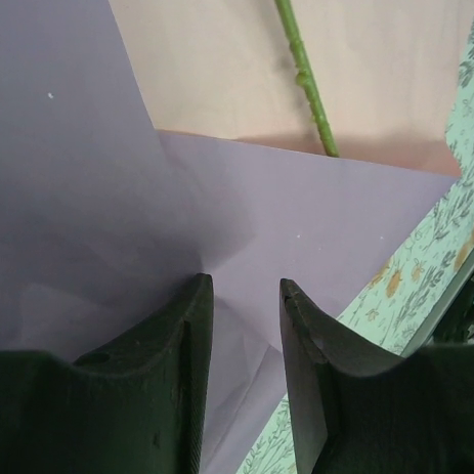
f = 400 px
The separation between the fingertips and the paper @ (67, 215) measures 6.8 cm.
